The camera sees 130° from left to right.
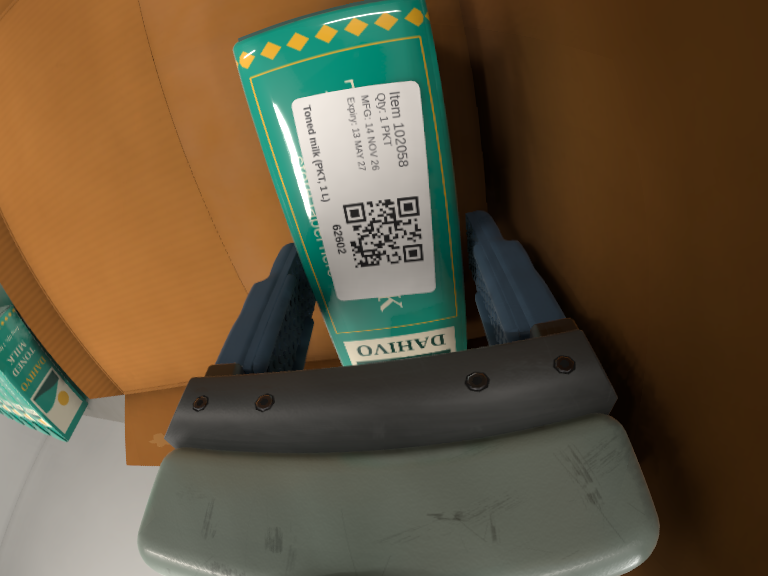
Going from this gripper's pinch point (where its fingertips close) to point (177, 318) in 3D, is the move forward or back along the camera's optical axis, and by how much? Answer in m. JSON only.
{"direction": "forward", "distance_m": 0.082}

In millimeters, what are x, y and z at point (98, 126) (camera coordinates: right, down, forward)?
(-183, -103, 144)

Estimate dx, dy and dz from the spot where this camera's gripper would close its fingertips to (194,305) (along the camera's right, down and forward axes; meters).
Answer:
(-0.146, 0.029, 0.077)

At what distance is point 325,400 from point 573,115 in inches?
3.39

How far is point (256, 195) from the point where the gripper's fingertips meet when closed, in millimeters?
94

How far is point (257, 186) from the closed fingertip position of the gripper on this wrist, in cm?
9.3

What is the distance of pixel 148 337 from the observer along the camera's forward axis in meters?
0.24

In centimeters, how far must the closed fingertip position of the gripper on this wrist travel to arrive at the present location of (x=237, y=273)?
12.4

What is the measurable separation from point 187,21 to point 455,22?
0.473 feet

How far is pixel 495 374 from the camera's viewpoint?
0.198 feet

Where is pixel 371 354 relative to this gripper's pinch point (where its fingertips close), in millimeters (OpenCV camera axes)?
(-7, 46, -2)

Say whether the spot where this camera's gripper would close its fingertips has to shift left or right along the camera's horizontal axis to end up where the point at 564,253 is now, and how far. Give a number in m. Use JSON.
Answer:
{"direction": "right", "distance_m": 0.053}

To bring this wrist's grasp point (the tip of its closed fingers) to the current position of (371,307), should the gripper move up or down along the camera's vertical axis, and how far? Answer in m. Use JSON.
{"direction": "down", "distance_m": 0.024}

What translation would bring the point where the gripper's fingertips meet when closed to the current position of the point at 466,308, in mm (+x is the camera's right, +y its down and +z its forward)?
(58, 31, 84)

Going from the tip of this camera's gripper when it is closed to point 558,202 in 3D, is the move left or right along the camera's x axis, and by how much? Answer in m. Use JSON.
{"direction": "right", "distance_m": 0.050}

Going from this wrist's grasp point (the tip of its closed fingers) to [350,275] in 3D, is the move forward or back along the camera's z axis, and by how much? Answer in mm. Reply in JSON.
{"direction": "back", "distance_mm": 28}

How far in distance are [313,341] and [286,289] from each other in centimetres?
14.6

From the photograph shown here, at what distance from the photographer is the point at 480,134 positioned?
0.17 metres

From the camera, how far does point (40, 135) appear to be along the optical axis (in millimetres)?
132

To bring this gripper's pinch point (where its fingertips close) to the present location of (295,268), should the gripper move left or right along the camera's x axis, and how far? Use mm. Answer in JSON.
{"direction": "left", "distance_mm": 38}
